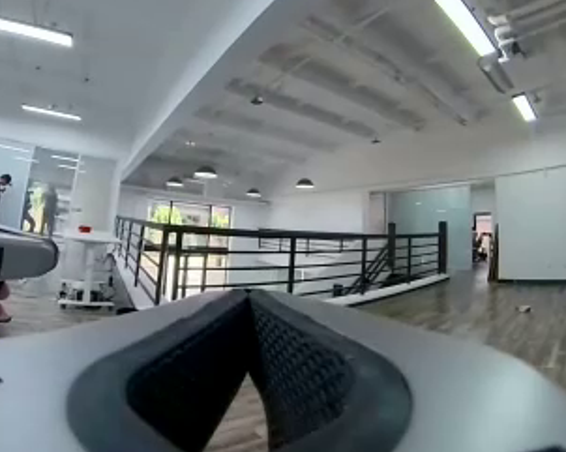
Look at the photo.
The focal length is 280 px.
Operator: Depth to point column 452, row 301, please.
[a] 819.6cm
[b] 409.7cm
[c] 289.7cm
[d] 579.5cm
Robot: [b]
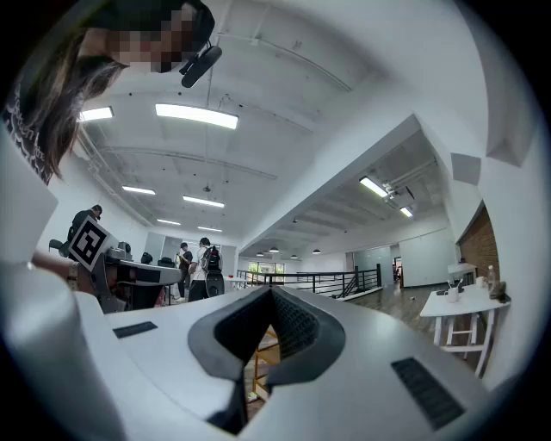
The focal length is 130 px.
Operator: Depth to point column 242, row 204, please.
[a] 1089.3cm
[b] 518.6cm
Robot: [b]
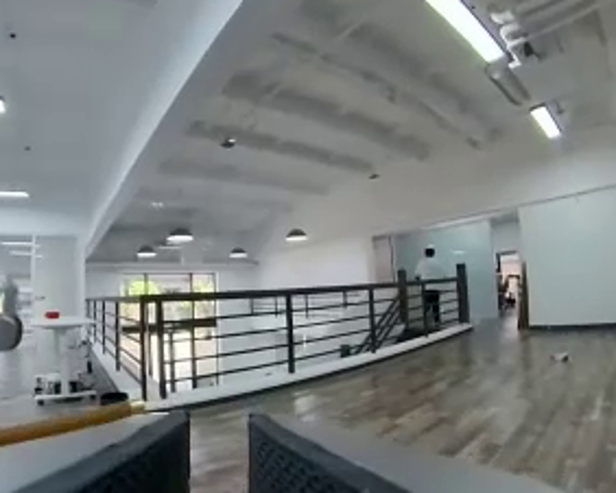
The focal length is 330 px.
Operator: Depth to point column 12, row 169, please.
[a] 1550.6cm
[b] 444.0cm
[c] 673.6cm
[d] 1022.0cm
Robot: [b]
